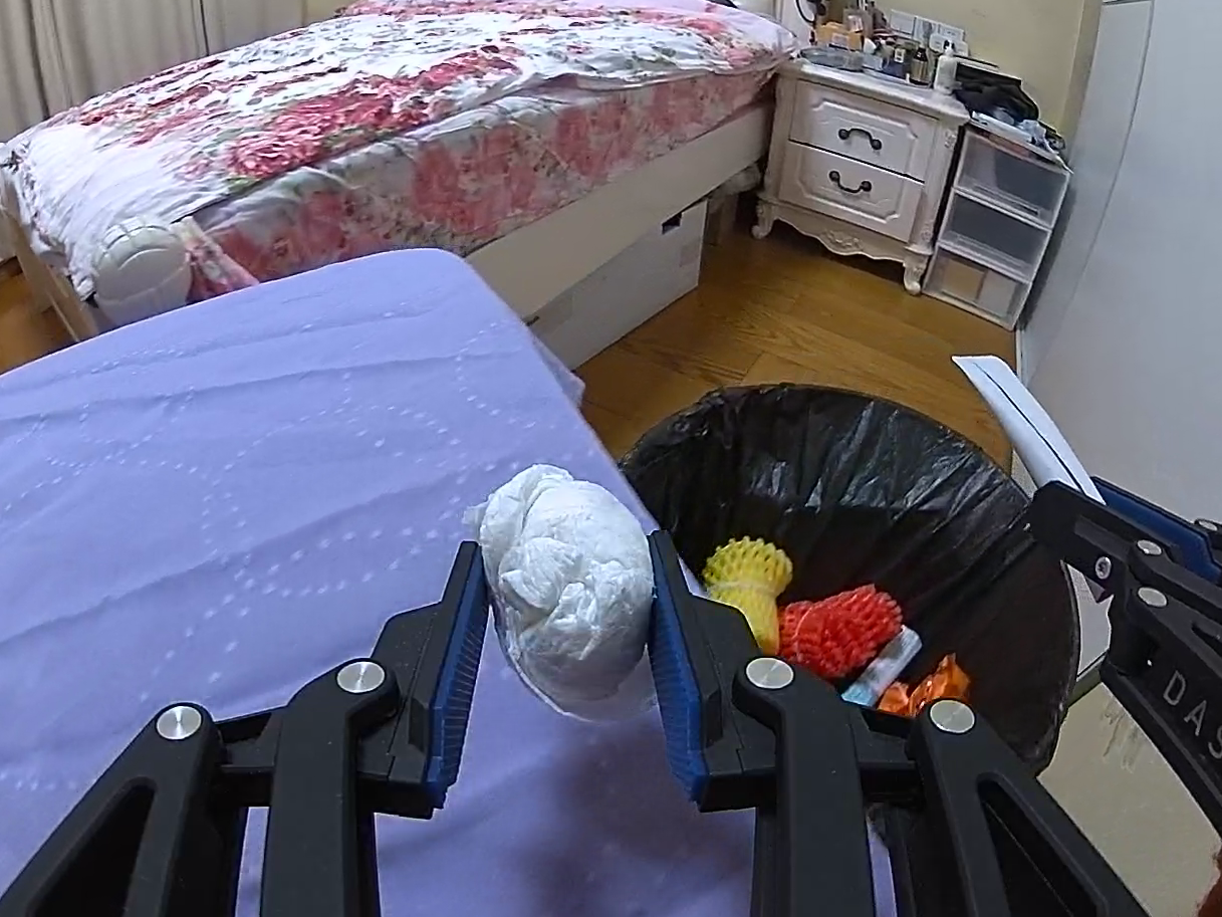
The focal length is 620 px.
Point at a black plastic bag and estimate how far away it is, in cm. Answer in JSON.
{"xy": [853, 476], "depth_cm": 35.2}
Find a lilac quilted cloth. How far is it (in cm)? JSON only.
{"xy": [101, 537], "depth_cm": 18.7}
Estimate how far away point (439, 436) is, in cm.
22.9
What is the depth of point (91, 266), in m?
0.40
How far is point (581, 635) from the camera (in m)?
0.10
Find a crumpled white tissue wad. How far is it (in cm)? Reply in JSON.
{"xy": [565, 606], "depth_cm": 9.8}
